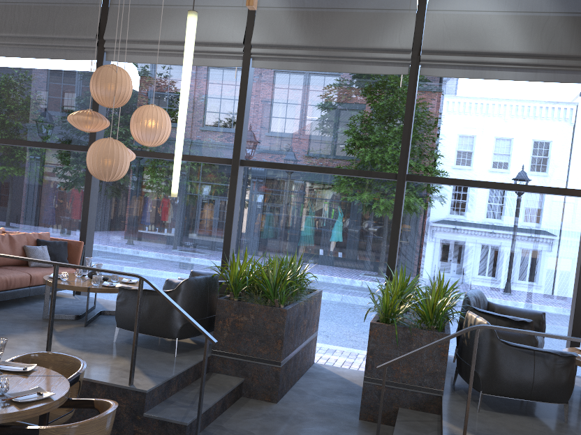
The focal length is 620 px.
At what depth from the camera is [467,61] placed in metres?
7.18

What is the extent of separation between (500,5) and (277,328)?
445 cm

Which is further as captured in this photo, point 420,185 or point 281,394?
point 420,185

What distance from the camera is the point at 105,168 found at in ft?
21.6

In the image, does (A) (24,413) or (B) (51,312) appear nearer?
(A) (24,413)

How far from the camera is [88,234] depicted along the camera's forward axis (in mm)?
8349

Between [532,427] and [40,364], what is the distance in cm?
377

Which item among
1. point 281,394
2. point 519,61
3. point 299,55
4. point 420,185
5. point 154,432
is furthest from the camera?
point 420,185

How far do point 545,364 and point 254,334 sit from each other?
8.27ft

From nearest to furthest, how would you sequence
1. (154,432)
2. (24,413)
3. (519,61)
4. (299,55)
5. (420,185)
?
(24,413) → (154,432) → (519,61) → (299,55) → (420,185)

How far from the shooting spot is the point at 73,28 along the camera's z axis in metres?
8.36

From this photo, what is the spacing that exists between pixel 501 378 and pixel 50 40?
7.13m

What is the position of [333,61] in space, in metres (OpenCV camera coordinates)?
(0.52, -1.89, 7.59)

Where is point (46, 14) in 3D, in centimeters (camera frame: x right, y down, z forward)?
(-337, -281, 849)

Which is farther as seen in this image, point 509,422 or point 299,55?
point 299,55

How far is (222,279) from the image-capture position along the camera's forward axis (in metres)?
7.62

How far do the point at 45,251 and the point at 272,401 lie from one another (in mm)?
3837

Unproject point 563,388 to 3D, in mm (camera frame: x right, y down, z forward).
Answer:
(2166, 1365, 4978)

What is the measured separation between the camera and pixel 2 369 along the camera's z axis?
3944mm

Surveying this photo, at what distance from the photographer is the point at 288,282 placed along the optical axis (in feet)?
19.4

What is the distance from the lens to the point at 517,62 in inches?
277

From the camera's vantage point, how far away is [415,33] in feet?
24.1

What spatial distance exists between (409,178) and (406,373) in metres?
2.65
